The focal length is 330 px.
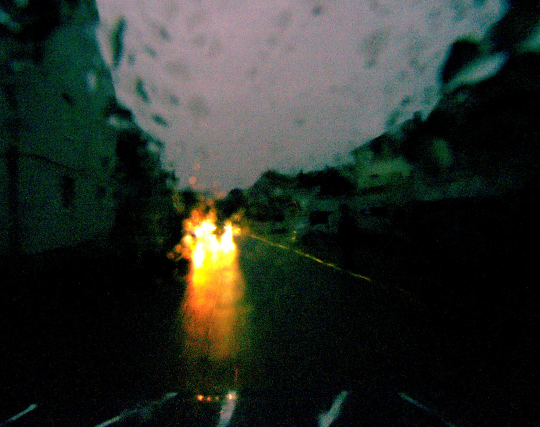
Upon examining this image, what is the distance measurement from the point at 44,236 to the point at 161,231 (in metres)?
3.32

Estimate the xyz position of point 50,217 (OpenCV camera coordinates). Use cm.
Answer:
(-663, 11, 938)

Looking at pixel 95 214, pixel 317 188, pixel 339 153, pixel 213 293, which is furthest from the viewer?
pixel 339 153

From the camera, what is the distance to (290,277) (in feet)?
32.3

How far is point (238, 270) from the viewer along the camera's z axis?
11185 millimetres

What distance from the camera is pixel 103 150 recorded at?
1442 centimetres

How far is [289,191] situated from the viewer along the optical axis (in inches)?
2283

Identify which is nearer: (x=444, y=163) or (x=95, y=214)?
(x=95, y=214)

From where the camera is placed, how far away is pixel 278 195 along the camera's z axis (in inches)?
2425

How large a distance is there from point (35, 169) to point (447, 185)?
14721 millimetres

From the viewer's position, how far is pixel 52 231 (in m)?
9.39

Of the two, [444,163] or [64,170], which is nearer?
[64,170]

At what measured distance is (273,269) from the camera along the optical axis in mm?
11321

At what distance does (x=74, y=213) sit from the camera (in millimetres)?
11119

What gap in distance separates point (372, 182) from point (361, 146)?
466 cm

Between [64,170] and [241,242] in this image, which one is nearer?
[64,170]

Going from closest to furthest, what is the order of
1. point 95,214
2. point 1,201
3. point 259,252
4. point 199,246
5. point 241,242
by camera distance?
1. point 1,201
2. point 95,214
3. point 259,252
4. point 199,246
5. point 241,242

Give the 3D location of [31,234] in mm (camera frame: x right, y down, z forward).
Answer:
(-6500, 580, 8392)

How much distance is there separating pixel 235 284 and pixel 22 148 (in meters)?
6.78

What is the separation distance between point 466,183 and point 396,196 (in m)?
8.82

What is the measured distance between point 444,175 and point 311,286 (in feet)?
30.9

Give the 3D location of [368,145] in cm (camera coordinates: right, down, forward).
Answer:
(1136, -792, 4077)

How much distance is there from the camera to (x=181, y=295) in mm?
7435
